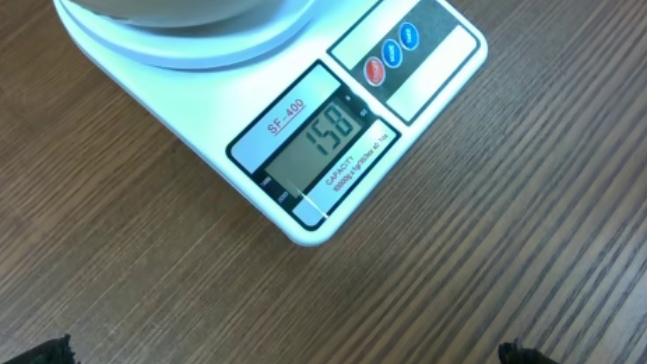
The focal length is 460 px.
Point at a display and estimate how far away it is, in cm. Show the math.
Position in the image: (331, 129)
Opposite edges: (298, 131), (331, 162)
Size in pixels = √((331 - 298)² + (162 - 131)²) = 45 px
Real size ≈ 2.1 cm
Distance = focal length × real size / size in pixels = 460 × 2.1 / 45 = 21.5 cm
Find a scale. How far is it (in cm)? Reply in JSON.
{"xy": [301, 88], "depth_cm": 21.8}
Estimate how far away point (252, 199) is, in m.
0.204
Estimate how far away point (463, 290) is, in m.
0.218
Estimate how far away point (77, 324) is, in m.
0.202
